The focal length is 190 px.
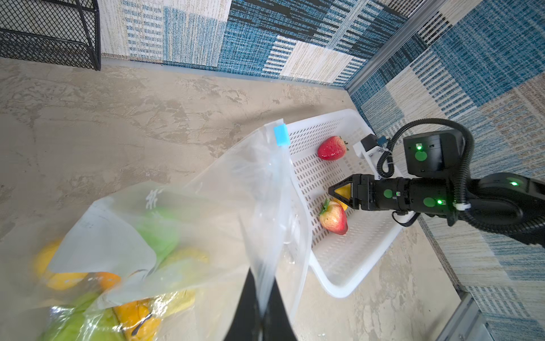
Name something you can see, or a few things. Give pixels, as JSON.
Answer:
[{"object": "zip-top bag", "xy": [250, 177]}]

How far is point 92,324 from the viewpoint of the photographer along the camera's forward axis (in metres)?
0.204

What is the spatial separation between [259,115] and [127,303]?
0.414 m

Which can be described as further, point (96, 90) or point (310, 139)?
point (310, 139)

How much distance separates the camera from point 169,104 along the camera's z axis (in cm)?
40.0

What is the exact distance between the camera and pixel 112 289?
219mm

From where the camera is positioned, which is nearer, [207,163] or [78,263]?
[78,263]

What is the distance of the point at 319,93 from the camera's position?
2.195 feet

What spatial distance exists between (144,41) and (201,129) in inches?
8.42

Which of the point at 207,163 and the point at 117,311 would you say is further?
the point at 207,163

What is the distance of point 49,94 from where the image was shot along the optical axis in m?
0.314

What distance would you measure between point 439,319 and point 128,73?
34.83 inches

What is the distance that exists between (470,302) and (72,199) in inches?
37.72

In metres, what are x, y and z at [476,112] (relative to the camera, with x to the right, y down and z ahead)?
(0.567, -0.128, 0.504)

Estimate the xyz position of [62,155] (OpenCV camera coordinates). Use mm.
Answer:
(-301, -12, 287)

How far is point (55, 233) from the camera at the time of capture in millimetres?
249

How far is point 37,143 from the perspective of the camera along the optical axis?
281 millimetres

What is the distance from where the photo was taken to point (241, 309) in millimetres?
69
